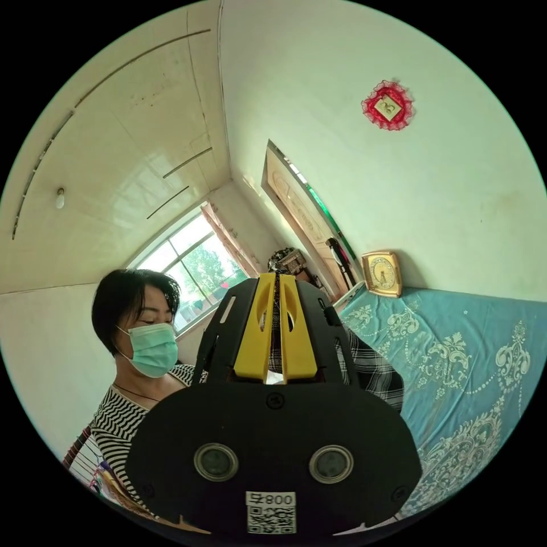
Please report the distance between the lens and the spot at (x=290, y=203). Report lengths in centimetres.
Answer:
Somewhere near 189.2 cm.
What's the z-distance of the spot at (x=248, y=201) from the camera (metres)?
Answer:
That's 3.255 m.
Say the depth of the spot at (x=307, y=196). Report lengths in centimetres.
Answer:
The camera is 132.8 cm from the spot at (x=307, y=196).
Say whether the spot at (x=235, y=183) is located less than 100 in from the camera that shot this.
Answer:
no
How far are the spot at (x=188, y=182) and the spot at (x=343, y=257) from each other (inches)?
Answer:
About 119.9 in.
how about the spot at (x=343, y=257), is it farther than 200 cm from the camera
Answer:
no
